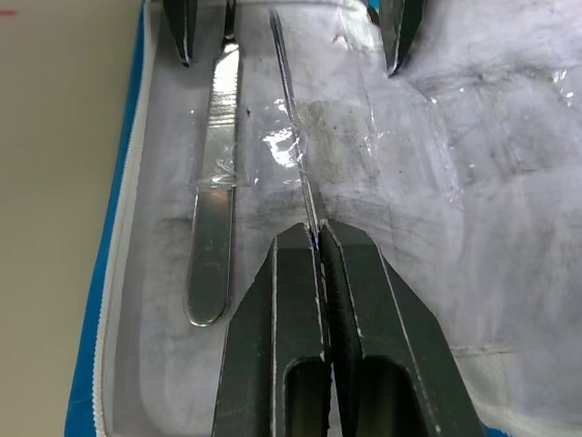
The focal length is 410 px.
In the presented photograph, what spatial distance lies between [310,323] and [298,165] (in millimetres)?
63

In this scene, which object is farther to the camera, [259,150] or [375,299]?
[259,150]

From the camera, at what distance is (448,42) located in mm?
143

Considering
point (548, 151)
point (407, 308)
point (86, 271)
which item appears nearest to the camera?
point (407, 308)

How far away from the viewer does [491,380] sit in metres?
0.096

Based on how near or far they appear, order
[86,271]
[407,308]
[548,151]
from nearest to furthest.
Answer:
[407,308], [86,271], [548,151]

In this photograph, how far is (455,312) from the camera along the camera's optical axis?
0.103 meters

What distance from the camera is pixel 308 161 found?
11.8cm

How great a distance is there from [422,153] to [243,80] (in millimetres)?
62

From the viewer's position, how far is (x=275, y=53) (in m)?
0.139

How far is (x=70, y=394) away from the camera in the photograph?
8.4cm

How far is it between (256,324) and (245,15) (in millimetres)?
124

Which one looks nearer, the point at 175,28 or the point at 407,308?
the point at 407,308

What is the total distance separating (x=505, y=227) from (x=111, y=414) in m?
0.107

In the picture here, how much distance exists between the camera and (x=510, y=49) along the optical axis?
0.454 ft

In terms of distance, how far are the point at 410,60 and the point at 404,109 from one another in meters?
0.022

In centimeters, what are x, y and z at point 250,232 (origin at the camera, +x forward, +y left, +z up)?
(10.8, 1.1, -0.4)

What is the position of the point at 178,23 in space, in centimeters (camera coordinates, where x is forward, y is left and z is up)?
(12.8, 3.6, 6.3)

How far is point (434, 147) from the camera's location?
0.124 m

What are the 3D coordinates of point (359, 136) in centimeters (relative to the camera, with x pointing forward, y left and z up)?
(12.5, -2.1, 2.5)

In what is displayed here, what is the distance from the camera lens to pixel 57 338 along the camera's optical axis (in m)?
0.088

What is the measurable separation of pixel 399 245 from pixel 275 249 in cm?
4.2
